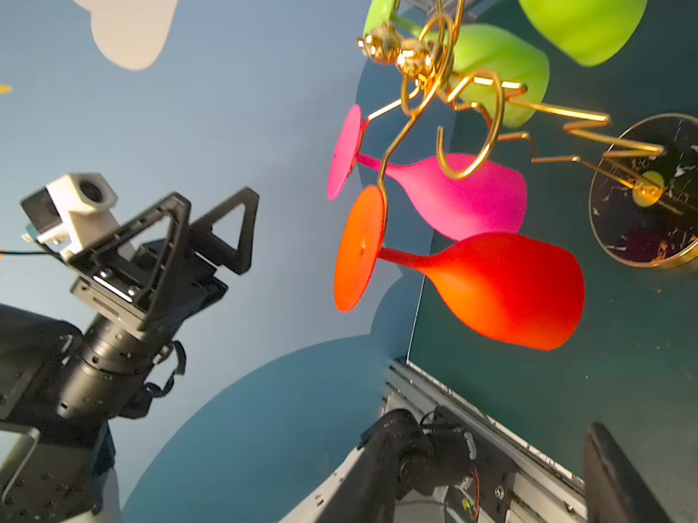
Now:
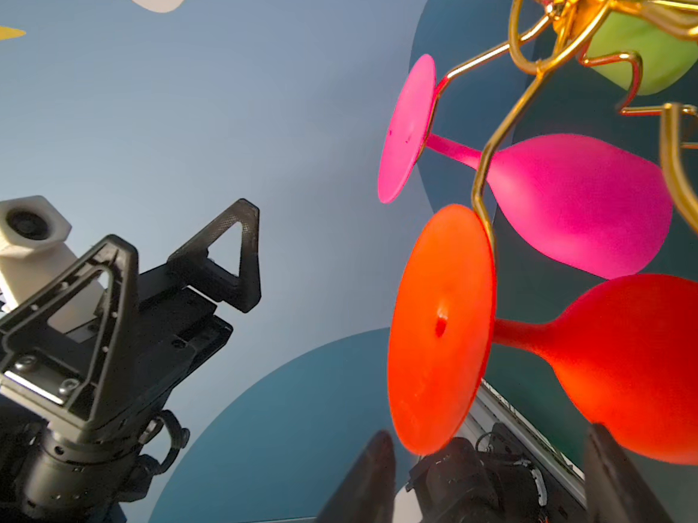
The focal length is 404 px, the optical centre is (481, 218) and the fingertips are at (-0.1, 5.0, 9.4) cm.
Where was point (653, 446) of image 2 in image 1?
[490, 325]
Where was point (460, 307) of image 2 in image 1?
[371, 239]
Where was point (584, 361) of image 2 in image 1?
[452, 278]
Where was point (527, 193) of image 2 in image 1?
[427, 191]
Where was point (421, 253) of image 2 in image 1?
[353, 215]
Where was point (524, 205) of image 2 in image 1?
[425, 198]
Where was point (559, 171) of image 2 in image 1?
[447, 176]
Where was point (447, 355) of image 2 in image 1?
[363, 259]
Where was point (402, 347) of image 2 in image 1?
[342, 268]
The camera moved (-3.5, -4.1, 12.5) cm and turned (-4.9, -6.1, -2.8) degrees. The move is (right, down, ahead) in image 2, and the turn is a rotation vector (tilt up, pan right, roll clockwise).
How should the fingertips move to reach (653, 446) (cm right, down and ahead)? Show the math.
Match in image 1: (490, 325)
Lens distortion: small
With the camera's turn undone = (490, 325) rotated by (4.9, 6.1, 2.8) degrees = (528, 291)
Disparity in y = 291 − 446 = -155 px
Pixels from centre = 291 − 218 = 73 px
Depth = (focal length × move down − pixels from centre × move ahead) ÷ disparity = (404 × (-4.1) − 73 × 12.5) ÷ (-155) = (-1656.4 − 912.5) ÷ (-155) = -2568.9 ÷ (-155) = 16.6 cm
Right of the camera ≈ 7.1 cm
Down from the camera ≈ 8.8 cm
Offset = (right, down, depth) − fingertips = (7.1, 8.8, 16.6) − (-0.1, 5.0, 9.4) = (7.2, 3.8, 7.2) cm
Between the fingers? no
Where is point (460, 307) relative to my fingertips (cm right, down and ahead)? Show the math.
Match in image 1: (371, 239)
Lens distortion: small
With the camera's turn undone = (371, 239) rotated by (4.9, 6.1, 2.8) degrees = (416, 200)
Disparity in y = 200 − 307 = -107 px
Pixels from centre = 200 − 218 = -18 px
Depth = (focal length × move down − pixels from centre × move ahead) ÷ disparity = (404 × (-4.1) − (-18) × 12.5) ÷ (-107) = (-1656.4 − (-225)) ÷ (-107) = -1431.4 ÷ (-107) = 13.4 cm
Right of the camera ≈ -0.7 cm
Down from the camera ≈ 2.8 cm
Offset = (right, down, depth) − fingertips = (-0.7, 2.8, 13.4) − (-0.1, 5.0, 9.4) = (-0.6, -2.2, 4.0) cm
Between the fingers? no
